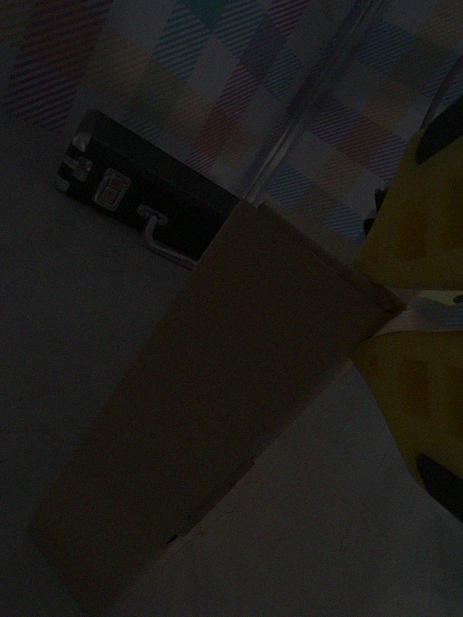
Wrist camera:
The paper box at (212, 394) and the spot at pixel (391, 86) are 95.8 cm apart.
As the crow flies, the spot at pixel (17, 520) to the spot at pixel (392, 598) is 20.4 cm.
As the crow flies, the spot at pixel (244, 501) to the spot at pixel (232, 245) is 16.5 cm.
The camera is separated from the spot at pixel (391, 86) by 82.2 cm.
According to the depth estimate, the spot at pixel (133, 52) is 56.3 cm from the camera.
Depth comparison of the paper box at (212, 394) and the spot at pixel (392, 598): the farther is the spot at pixel (392, 598).
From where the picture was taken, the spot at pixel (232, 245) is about 9.3 cm away.
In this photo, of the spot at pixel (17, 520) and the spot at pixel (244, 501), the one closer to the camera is the spot at pixel (17, 520).
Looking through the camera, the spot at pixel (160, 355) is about 10.3 cm away.
